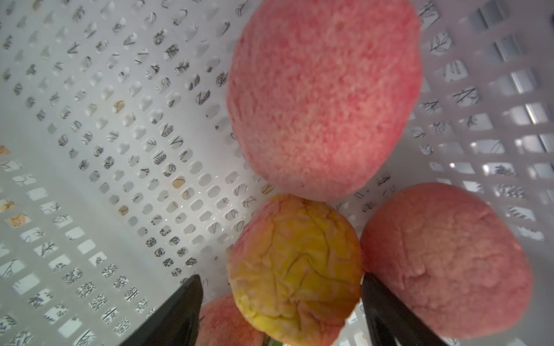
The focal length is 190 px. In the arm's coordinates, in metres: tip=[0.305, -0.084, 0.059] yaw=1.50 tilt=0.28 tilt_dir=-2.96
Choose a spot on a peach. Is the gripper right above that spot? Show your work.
Peach: pixel (297, 263)
Where the gripper would land: (280, 284)
Gap right in the image ~ 0.008 m
Gap up in the image ~ 0.018 m
Image right, in the arm's axes = (cos(yaw), sin(yaw)) = (cos(1.50), sin(1.50)) = (0.071, 0.997)
Image up, in the arm's axes = (-sin(yaw), cos(yaw)) = (-0.997, 0.071)
Move = gap right * image right + gap up * image up = 0.008 * (0.071, 0.997) + 0.018 * (-0.997, 0.071) = (-0.017, 0.009) m
New position = tip + move = (0.305, -0.084) + (-0.017, 0.009) = (0.288, -0.075) m
Length of the move = sqrt((-0.017)**2 + 0.009**2) = 0.019 m
Lined up (within 0.02 m)? 0.019 < 0.02, so yes
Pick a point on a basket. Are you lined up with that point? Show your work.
Basket: pixel (90, 150)
Where the gripper would land: (280, 284)
Gap right in the image ~ -0.135 m
Gap up in the image ~ 0.057 m
Image right, in the arm's axes = (cos(yaw), sin(yaw)) = (cos(1.50), sin(1.50)) = (0.071, 0.997)
Image up, in the arm's axes = (-sin(yaw), cos(yaw)) = (-0.997, 0.071)
Move = gap right * image right + gap up * image up = -0.135 * (0.071, 0.997) + 0.057 * (-0.997, 0.071) = (-0.066, -0.131) m
New position = tip + move = (0.305, -0.084) + (-0.066, -0.131) = (0.239, -0.215) m
Length of the move = sqrt((-0.066)**2 + (-0.131)**2) = 0.147 m
Lined up (within 0.02 m)? 0.147 >= 0.02, so no
